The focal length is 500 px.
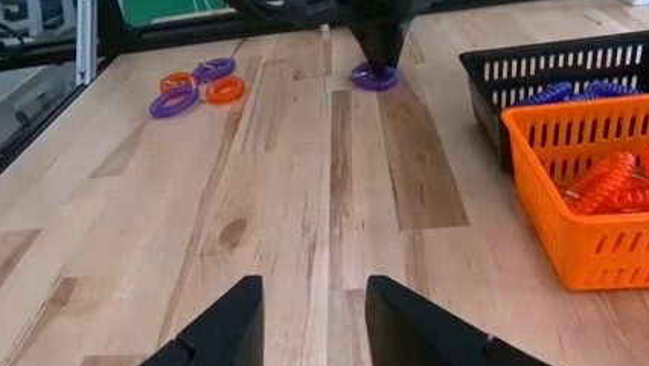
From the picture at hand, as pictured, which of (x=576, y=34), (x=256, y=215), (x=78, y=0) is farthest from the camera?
(x=78, y=0)

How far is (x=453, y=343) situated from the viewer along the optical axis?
0.242ft

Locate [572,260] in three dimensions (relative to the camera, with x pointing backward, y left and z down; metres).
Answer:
(-0.244, -0.116, 0.037)

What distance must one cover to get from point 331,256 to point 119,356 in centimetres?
13.4

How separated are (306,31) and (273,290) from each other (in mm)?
476

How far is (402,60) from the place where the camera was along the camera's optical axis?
0.559 m

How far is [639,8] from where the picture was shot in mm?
603

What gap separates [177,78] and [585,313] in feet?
1.564

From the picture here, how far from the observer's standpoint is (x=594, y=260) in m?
0.240

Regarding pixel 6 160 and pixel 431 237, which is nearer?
pixel 431 237

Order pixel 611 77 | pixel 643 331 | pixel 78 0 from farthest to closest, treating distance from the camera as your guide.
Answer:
pixel 78 0 > pixel 611 77 > pixel 643 331

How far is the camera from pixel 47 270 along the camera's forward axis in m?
0.318

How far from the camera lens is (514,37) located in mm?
574

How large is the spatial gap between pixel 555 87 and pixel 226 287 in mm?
288

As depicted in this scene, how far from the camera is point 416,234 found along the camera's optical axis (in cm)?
31.3

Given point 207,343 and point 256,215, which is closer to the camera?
point 207,343

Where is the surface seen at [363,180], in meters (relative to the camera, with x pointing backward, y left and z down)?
(-0.370, -0.027, -0.001)

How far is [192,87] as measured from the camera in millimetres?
543

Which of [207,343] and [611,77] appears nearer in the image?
[207,343]

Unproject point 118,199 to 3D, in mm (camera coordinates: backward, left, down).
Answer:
(-383, 166, 13)

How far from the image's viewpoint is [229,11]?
0.719m

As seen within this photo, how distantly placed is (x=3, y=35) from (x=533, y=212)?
2.636 ft

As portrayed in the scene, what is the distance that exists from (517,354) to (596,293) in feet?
0.726
